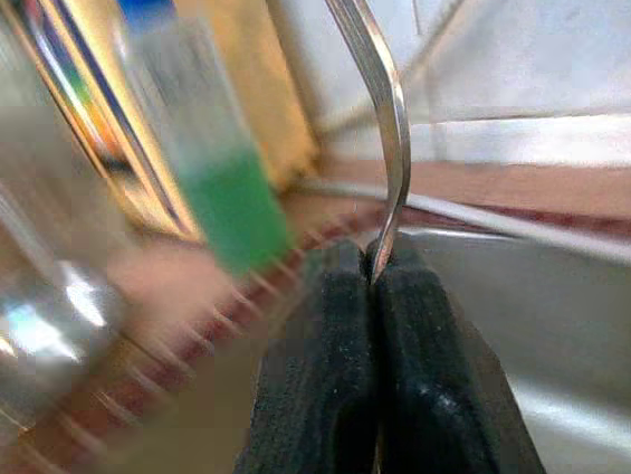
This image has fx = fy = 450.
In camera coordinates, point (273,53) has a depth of 380 mm.
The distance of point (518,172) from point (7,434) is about 352 mm.
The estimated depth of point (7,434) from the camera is 246 mm.
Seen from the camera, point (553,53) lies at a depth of 271 mm.
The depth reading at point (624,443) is 275 mm.
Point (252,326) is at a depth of 295 mm.
